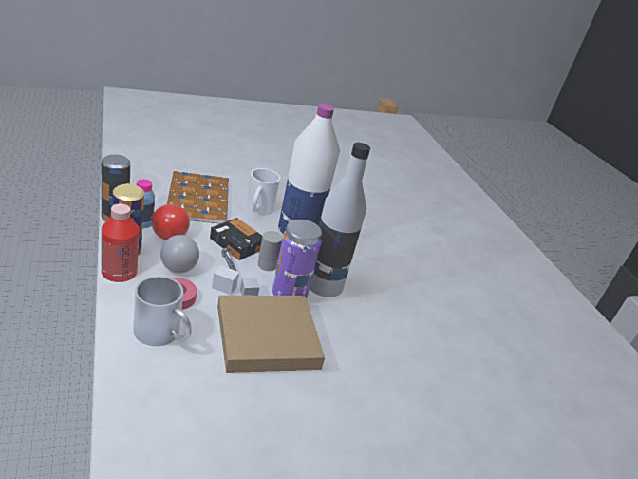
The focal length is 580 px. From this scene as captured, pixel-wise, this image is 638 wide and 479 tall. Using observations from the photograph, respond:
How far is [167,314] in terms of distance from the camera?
34.83 inches

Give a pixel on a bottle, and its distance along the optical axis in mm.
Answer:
[341,226], 1019 mm

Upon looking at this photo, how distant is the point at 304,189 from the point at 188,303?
307 mm

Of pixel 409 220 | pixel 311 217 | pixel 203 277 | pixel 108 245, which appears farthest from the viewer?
pixel 409 220

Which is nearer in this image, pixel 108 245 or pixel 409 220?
pixel 108 245

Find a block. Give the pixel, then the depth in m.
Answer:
(225, 279), 1.039 m

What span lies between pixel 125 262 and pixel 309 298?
336 millimetres

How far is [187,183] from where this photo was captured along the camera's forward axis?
1325 mm

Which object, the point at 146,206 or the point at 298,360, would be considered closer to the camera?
the point at 298,360

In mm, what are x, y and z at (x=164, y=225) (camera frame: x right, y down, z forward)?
(-296, -26, 1107)

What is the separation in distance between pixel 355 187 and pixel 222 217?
0.366 meters

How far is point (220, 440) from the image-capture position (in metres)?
0.798

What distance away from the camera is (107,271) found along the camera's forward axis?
1.008 m

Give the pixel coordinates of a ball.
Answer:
[179,254]

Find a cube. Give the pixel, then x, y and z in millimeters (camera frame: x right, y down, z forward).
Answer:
(250, 287), at (-124, 86, 1039)

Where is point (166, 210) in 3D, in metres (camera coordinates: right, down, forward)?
(-0.294, -0.056, 1.116)

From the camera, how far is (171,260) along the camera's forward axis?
1.032 metres

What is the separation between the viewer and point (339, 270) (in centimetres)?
107.4

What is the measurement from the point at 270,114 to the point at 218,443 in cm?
120.1

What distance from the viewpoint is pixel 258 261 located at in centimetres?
113.6

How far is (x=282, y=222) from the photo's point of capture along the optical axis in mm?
1175
